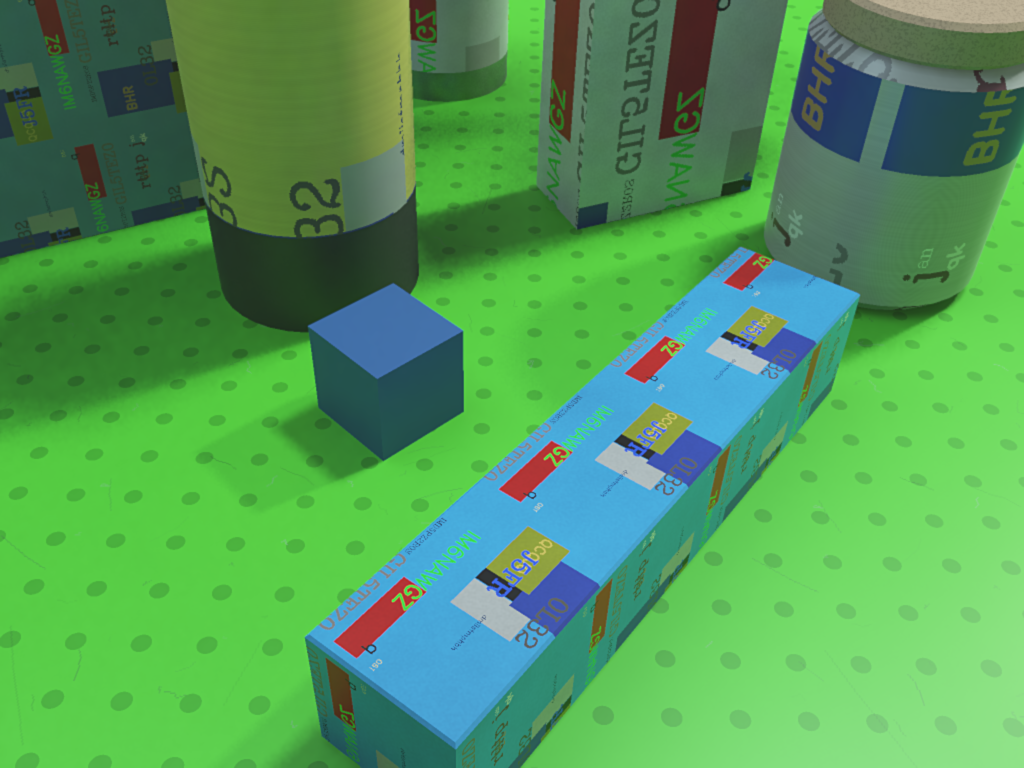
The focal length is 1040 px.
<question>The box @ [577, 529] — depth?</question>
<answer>251 mm.</answer>
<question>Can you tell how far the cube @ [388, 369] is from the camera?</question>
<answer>307 mm.</answer>
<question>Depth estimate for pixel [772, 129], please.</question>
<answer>504 mm.</answer>
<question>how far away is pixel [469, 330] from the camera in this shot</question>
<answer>378 mm.</answer>
